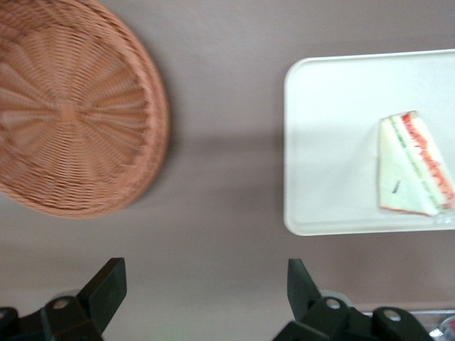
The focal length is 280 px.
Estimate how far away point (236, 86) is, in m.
0.382
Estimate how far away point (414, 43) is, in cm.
35.8
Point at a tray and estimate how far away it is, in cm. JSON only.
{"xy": [338, 97], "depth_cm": 38.0}
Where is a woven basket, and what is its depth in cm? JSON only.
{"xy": [84, 114], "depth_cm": 38.6}
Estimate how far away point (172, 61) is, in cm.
37.3
